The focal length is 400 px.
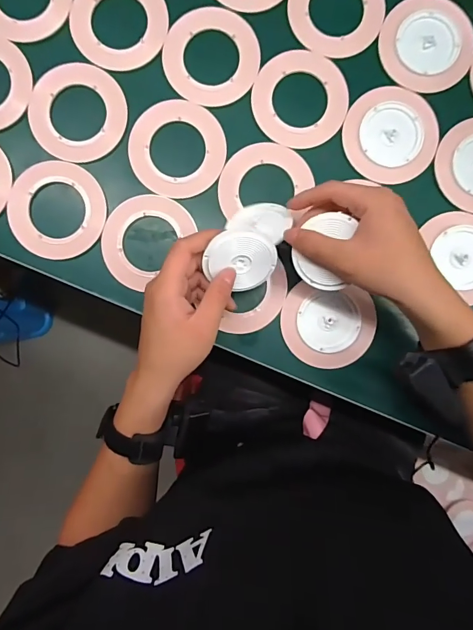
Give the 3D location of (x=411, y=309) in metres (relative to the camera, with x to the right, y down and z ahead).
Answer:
(0.137, -0.005, 0.312)

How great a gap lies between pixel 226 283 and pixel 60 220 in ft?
0.670

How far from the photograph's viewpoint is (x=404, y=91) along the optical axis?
1.394 feet

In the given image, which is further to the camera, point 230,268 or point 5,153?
point 5,153

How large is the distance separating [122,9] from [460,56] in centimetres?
36.5

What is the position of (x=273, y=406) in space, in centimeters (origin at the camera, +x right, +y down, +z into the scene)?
(5.4, 13.6, 58.6)

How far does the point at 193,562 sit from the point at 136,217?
324mm

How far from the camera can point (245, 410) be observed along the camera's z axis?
57.6cm

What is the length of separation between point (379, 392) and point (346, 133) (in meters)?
0.280

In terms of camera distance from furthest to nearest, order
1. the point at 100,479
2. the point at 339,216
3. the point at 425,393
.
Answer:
the point at 100,479
the point at 339,216
the point at 425,393

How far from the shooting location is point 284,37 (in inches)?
16.67

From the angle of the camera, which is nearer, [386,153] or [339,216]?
[339,216]

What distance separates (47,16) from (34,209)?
20.4cm

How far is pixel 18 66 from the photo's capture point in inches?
16.49

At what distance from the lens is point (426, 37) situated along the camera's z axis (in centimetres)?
41.9

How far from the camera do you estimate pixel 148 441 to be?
37.5cm

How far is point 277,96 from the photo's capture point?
42.5 centimetres

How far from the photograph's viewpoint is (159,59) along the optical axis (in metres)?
0.423

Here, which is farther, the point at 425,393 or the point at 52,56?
the point at 52,56

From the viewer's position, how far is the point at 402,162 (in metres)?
0.426

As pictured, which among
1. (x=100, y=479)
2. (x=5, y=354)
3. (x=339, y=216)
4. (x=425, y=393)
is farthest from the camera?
(x=5, y=354)

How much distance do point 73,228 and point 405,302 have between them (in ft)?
1.108

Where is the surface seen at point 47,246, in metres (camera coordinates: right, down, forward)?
(-0.201, -0.073, 0.423)
